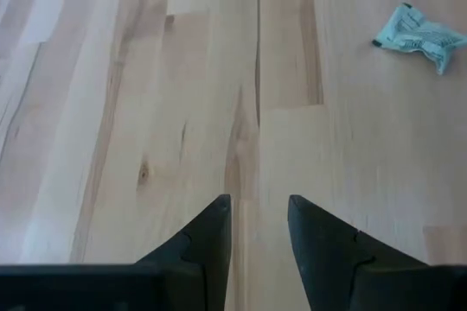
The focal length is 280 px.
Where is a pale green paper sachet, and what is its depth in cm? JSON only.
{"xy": [410, 34], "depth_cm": 18.0}
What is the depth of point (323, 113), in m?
0.18
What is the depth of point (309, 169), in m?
0.17
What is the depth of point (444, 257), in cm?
13.9
